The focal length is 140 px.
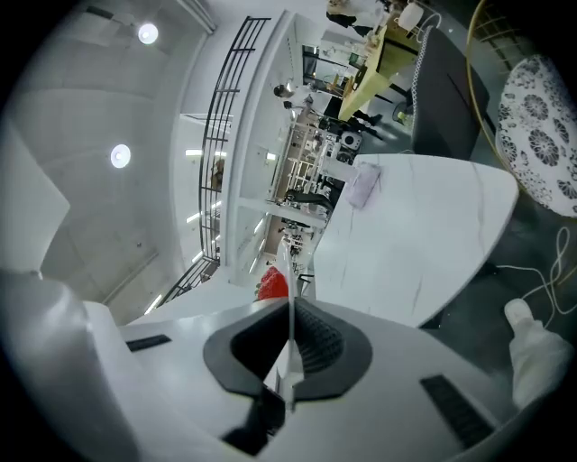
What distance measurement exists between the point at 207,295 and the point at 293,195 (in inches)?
80.39

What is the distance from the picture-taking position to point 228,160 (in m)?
2.751

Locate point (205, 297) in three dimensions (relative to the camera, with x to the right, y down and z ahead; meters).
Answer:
(-1.350, 1.032, 1.789)

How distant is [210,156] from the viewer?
3.126 m

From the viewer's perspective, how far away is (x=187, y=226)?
5.322 m

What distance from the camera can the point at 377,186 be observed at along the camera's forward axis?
0.397m

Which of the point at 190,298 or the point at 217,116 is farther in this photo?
the point at 217,116

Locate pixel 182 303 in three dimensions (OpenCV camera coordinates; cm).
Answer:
(-160.5, 106.7, 154.2)

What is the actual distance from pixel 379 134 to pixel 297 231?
13.864 ft

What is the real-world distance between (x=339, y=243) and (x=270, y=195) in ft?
9.992

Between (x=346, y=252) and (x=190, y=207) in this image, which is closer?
(x=346, y=252)

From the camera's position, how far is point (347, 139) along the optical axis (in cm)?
231.0

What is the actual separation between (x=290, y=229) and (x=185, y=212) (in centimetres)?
458.4

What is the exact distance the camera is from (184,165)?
4111 mm

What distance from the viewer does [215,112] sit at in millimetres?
2539

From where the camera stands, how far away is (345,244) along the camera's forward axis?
1.754 ft

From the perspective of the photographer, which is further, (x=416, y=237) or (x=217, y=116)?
(x=217, y=116)

